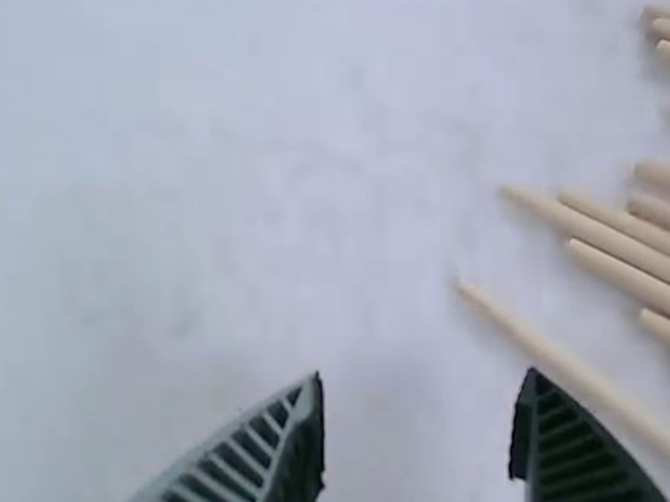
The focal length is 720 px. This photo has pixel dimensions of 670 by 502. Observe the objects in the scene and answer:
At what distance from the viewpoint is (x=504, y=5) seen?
176 millimetres

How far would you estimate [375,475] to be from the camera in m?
0.15

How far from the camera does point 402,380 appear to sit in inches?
6.07

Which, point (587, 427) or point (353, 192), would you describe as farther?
point (353, 192)

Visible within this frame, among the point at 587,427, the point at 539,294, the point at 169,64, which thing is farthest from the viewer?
the point at 169,64

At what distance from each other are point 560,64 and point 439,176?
0.127ft

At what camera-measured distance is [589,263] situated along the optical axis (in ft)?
0.50

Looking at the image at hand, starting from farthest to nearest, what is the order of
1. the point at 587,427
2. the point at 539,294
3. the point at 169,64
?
1. the point at 169,64
2. the point at 539,294
3. the point at 587,427

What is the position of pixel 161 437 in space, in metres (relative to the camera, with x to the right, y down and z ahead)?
(-0.039, 0.042, 0.163)

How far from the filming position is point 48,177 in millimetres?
191

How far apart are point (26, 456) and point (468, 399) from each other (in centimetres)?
10.2

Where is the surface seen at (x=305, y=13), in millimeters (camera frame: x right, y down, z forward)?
(-8, -62, 189)

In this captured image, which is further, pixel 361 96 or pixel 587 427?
pixel 361 96

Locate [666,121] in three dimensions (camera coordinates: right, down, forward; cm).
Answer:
(7.3, -2.8, 15.9)

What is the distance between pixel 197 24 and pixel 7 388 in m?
0.10

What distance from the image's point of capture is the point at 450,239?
161 mm

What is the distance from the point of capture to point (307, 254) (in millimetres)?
168

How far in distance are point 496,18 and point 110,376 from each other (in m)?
0.12

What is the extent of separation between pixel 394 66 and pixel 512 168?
40mm

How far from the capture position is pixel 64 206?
187 mm

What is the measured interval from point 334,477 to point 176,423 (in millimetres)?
38

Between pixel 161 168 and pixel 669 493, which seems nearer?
pixel 669 493

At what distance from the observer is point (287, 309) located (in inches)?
6.49
